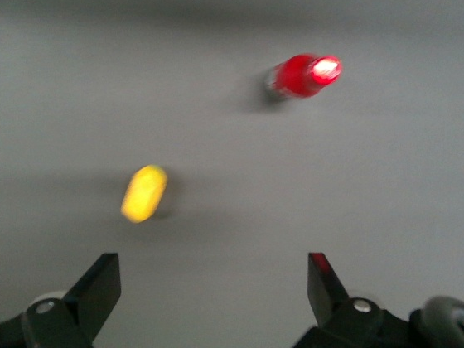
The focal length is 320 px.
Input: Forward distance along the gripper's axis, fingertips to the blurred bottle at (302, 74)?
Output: Roughly 183 millimetres ahead of the tips.
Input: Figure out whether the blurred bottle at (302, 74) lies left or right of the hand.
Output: Should be right.
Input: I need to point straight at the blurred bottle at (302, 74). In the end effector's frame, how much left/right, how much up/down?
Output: It's 82 millimetres to the right and 106 millimetres up in the gripper's frame.
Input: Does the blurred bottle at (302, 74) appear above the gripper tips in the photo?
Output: Yes.
